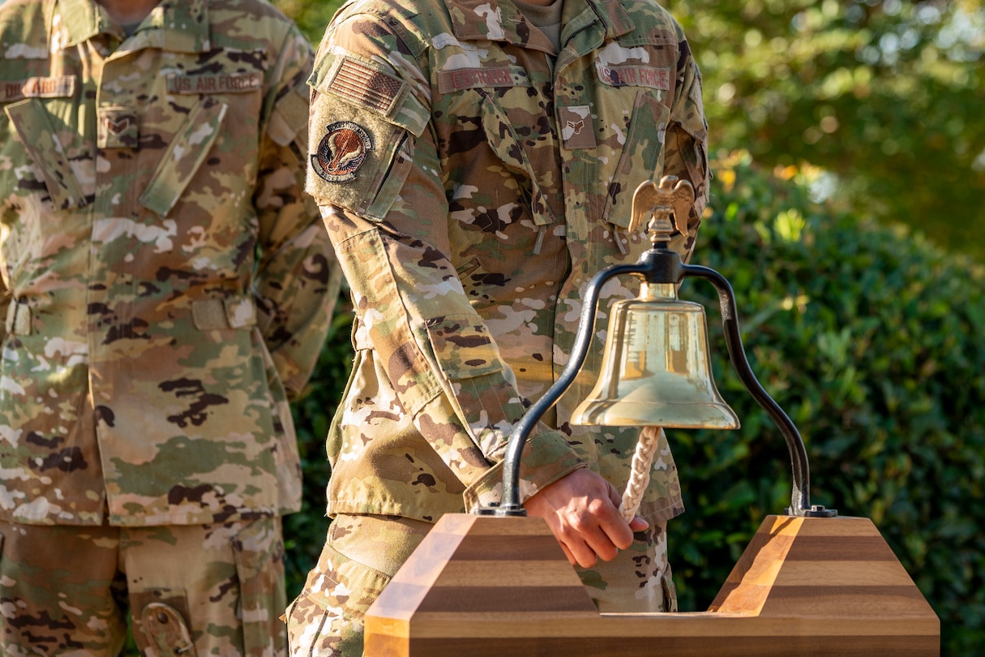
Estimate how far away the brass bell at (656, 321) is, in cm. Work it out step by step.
Edge pixels: (664, 178), (663, 427)
Actual size ≈ 33.5 cm
Size in the image = √((664 - 663)² + (427 - 178)²) = 249 px
Focal length ≈ 3370 px
Depth = focal length × actual size / size in the image = 3370 × 33.5 / 249 = 453.4 cm
